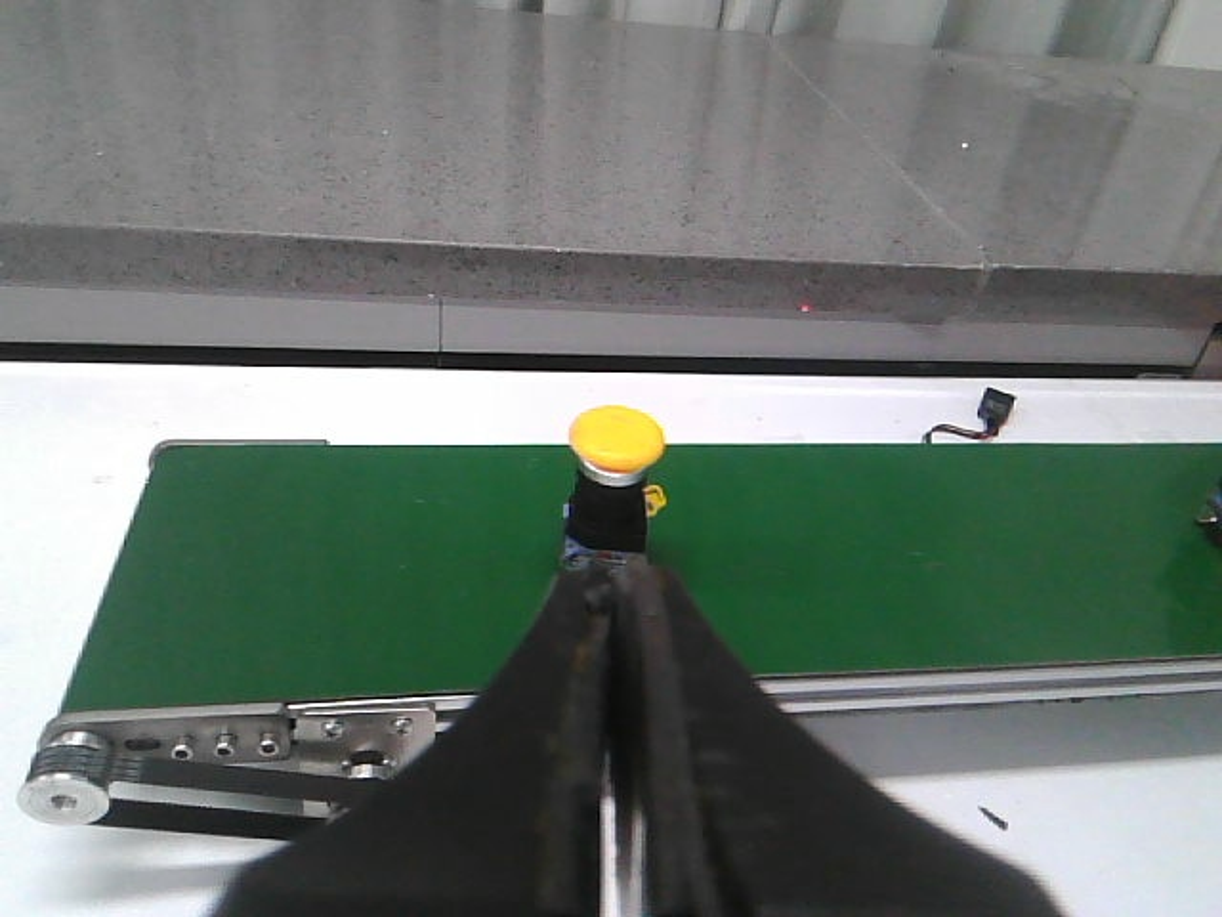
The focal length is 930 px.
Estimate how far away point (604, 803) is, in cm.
8.4
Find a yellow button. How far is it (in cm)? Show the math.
Pixel: (617, 438)
Edge pixels: (569, 439), (663, 439)
Apparent size = 663 − 569 = 94 px
Real size ≈ 3.6 cm
Distance = focal length × real size ÷ apparent size = 930 × 3.6 ÷ 94 = 35.6 cm
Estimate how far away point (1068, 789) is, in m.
0.42
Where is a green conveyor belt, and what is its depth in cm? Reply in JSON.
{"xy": [287, 572], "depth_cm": 38.8}
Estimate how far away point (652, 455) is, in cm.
35.8
